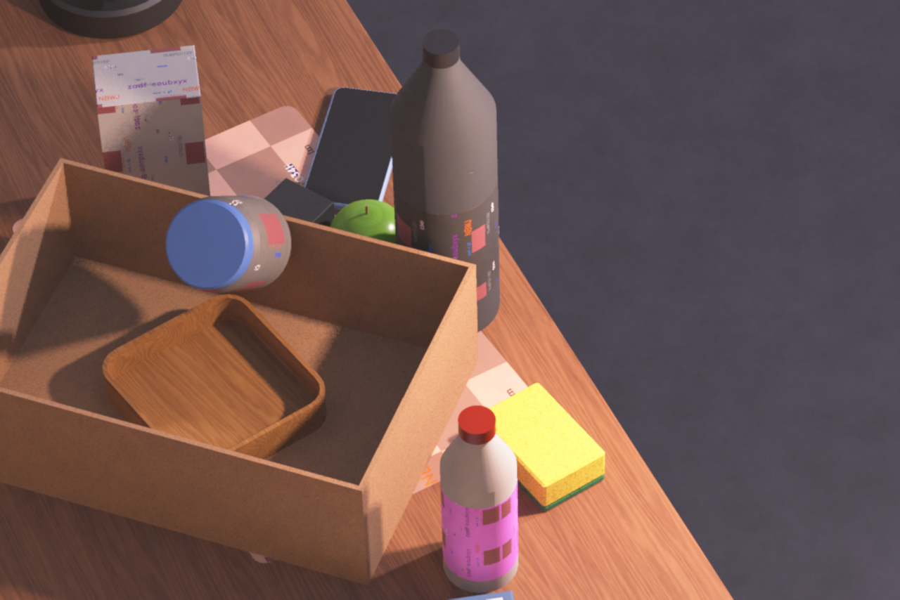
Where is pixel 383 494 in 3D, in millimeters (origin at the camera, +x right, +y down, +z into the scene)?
(-54, 158, 3093)

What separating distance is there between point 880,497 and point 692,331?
1.040ft

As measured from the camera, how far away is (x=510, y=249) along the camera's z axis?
4.472m

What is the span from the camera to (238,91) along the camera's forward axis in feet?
11.517

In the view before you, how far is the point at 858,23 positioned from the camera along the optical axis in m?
4.718

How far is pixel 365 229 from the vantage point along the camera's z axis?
330.2cm

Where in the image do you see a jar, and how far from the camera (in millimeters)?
[228,244], 3142 millimeters

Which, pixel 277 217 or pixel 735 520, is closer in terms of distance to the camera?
pixel 277 217

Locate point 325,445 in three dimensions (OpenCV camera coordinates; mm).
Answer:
(-105, 122, 3214)

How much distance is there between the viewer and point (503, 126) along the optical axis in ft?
15.127

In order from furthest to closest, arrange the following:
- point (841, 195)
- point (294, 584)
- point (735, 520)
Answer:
point (841, 195)
point (735, 520)
point (294, 584)

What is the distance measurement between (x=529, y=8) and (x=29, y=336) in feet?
5.139

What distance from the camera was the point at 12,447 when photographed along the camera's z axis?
3.158 meters

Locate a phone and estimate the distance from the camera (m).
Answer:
(353,148), 3.445 m

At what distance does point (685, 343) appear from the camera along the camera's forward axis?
171.90 inches

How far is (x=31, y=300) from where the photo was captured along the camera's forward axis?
3.294 m

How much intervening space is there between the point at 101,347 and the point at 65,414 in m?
0.205

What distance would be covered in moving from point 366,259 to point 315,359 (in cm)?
10.9

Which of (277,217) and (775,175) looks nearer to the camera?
(277,217)
